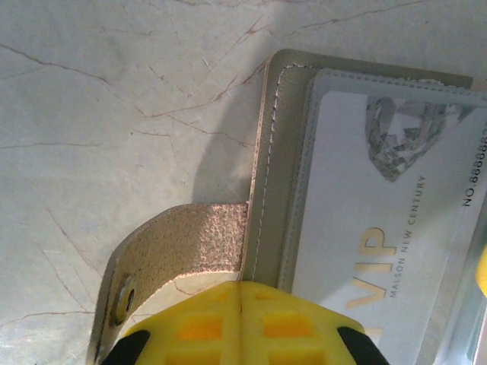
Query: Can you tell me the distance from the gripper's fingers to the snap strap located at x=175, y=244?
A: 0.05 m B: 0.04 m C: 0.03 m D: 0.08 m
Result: C: 0.03 m
